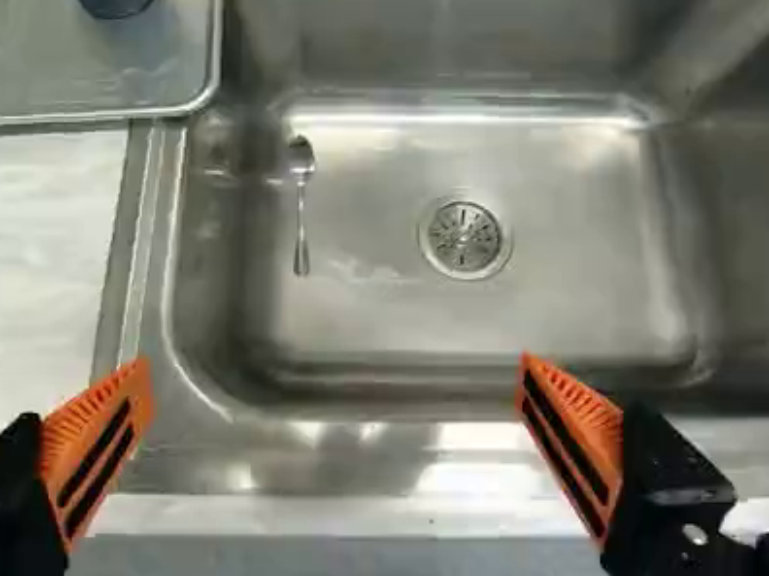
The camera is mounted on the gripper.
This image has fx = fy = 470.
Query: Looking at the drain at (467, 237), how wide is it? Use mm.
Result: 100 mm
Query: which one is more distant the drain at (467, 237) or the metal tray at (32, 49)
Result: the drain
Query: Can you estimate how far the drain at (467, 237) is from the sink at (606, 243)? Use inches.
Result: 6.5 in
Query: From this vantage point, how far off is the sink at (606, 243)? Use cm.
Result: 55.3 cm
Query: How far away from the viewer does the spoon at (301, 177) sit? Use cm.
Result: 56.8 cm
